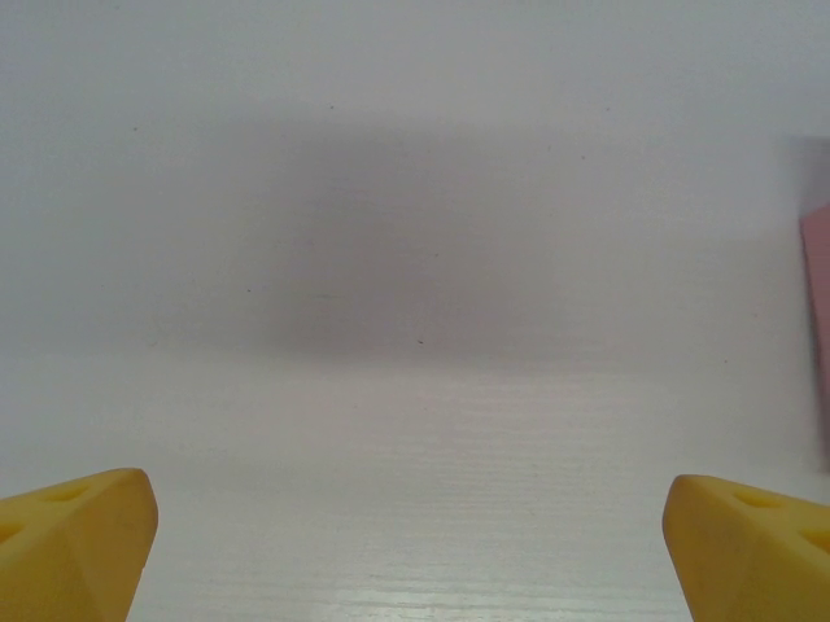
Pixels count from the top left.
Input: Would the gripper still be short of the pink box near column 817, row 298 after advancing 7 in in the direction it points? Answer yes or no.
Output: no
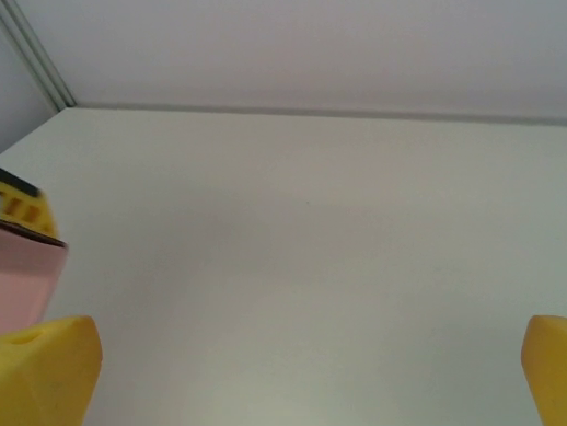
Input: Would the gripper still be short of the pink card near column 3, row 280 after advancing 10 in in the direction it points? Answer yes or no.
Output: no
